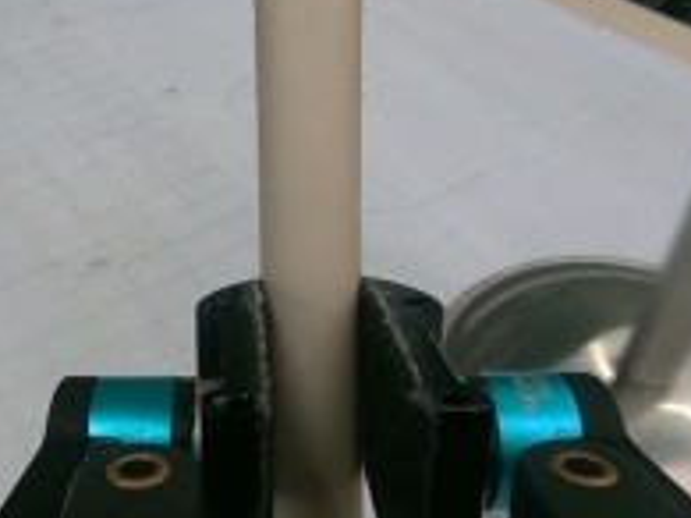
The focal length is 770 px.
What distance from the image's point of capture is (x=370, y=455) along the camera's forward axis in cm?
9.9

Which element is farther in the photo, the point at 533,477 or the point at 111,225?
the point at 111,225

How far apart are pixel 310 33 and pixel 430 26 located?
1.365ft

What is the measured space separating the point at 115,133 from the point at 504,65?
8.65 inches

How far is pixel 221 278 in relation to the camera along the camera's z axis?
32.2 centimetres

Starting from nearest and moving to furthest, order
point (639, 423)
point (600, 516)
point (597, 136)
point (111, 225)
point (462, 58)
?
point (600, 516) → point (639, 423) → point (111, 225) → point (597, 136) → point (462, 58)

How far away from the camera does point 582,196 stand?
1.202 ft

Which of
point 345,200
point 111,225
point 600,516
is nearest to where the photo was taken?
point 600,516

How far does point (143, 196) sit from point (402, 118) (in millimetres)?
141

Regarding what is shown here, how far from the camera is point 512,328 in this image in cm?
30.1

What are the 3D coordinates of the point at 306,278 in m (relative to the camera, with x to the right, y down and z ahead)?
(-0.005, 0.003, 0.103)

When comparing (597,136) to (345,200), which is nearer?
(345,200)

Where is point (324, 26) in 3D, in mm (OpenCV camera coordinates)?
(-3, -28, 97)

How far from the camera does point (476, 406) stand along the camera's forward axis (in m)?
0.078

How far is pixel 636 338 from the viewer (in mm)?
265

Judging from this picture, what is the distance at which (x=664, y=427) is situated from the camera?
0.260m

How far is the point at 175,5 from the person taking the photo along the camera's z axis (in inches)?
20.31

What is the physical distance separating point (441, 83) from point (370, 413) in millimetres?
363

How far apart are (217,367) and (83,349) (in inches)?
8.59

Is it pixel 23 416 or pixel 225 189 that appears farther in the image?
pixel 225 189

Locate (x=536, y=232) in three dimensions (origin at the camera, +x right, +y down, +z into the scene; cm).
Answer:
(8.0, -1.1, 34.7)

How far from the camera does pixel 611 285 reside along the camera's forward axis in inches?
12.59

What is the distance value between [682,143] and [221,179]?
221 millimetres
